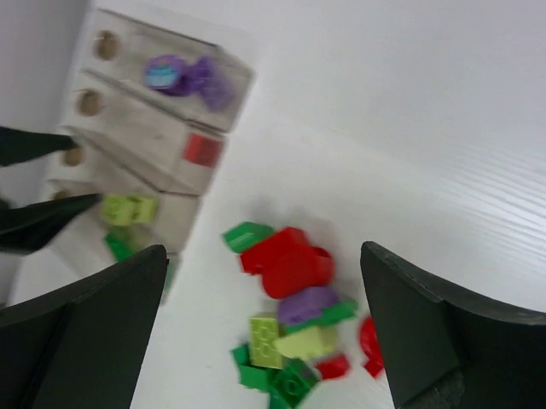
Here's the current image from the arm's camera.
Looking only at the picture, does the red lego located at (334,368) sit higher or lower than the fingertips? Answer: lower
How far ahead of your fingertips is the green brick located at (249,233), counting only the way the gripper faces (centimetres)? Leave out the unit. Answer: 10
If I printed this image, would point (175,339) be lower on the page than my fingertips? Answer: yes
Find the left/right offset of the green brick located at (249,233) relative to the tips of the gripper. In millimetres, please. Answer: left 18
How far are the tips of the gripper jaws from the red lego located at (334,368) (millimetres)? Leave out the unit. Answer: 205
